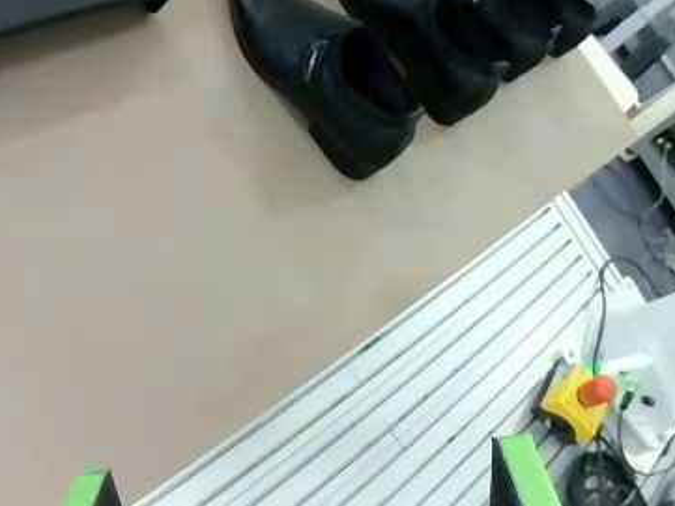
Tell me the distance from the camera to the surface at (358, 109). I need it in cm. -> It's 61 cm away.
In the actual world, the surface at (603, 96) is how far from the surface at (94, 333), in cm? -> Estimated: 84 cm.
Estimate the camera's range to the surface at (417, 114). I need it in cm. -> 64 cm.
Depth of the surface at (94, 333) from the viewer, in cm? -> Close to 50 cm.
